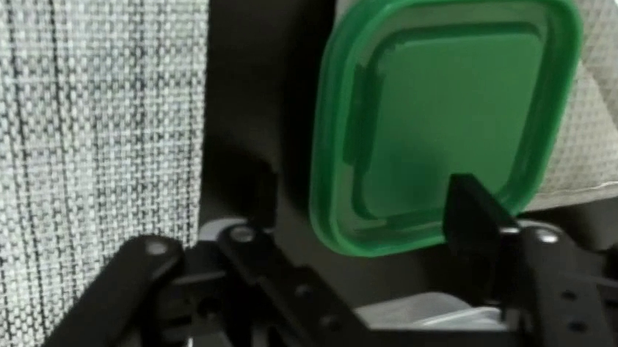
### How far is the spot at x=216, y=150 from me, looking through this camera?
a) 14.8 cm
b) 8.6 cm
a)

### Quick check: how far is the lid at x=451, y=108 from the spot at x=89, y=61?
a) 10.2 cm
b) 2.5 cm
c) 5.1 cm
a)

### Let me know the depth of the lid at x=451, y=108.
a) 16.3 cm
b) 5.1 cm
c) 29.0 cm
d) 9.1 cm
a)

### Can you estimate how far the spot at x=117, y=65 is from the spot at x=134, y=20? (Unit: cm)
1.2 cm

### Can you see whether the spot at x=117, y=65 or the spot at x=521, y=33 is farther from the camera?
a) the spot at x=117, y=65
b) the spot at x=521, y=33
b)

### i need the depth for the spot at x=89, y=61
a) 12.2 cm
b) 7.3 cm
a)

